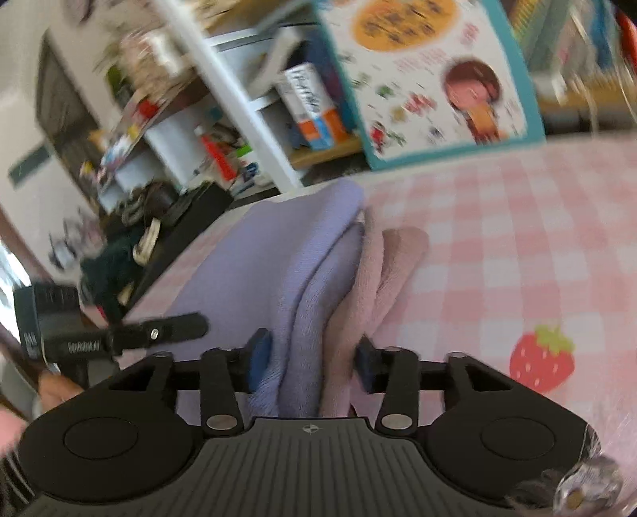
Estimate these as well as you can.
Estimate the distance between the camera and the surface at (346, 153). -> 0.439 metres
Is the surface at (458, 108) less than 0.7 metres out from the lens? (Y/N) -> Y
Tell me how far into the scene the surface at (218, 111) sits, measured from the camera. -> 0.832 metres
